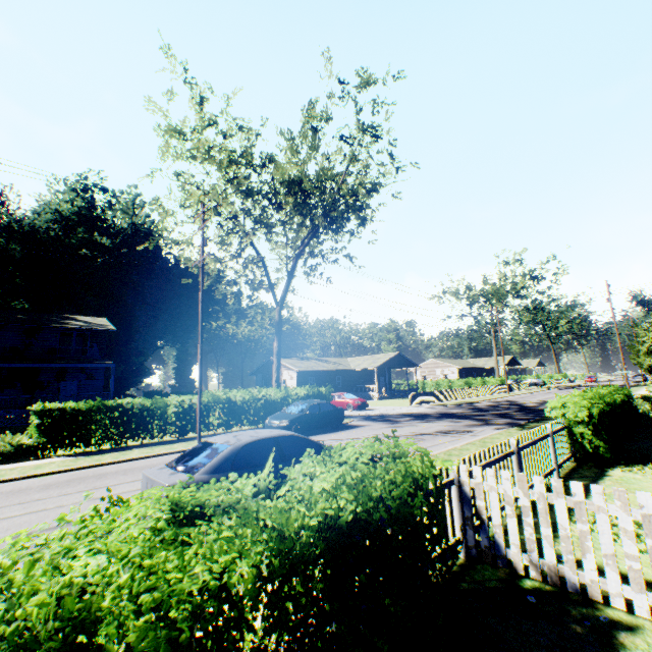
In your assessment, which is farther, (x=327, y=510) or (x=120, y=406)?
(x=120, y=406)

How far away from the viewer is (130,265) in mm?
51250

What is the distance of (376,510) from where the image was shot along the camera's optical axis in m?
2.79

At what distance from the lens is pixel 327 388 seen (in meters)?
24.8

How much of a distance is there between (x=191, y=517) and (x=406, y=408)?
2916 cm

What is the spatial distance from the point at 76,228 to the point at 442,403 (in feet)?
185

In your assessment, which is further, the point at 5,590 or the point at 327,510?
the point at 327,510

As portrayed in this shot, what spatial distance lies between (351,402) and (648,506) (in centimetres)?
2665

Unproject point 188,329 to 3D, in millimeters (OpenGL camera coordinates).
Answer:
(-25127, -654, -59781)

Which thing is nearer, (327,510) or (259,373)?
(327,510)

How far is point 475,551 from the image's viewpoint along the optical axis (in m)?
4.61

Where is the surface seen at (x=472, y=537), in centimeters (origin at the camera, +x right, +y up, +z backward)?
(209, -302, -466)

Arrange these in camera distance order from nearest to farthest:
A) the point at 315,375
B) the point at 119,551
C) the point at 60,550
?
1. the point at 119,551
2. the point at 60,550
3. the point at 315,375

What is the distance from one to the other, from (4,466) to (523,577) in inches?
664

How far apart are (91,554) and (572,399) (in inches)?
445

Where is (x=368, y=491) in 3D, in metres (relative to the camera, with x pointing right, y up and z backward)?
(0.36, -1.40, -2.76)

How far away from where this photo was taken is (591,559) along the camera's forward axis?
145 inches

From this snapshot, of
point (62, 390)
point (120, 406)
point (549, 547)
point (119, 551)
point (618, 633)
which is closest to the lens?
point (119, 551)

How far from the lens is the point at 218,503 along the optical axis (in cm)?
278

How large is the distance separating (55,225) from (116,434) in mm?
49292

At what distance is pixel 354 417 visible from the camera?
2388 centimetres

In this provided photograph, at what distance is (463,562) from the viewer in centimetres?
461

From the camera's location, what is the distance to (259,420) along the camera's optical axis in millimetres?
20656
